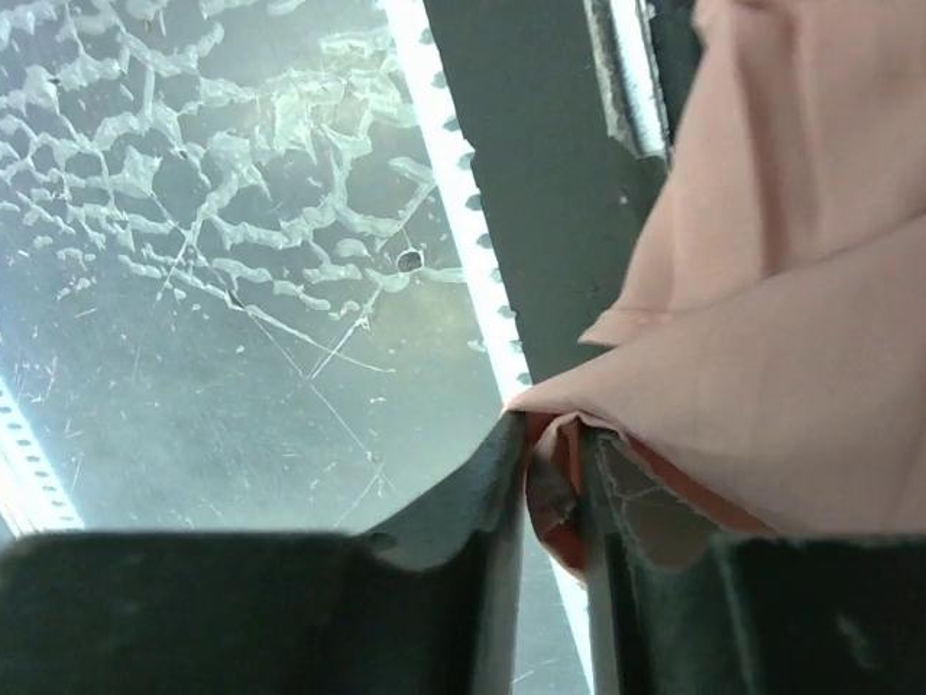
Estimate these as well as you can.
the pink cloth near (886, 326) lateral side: Right.
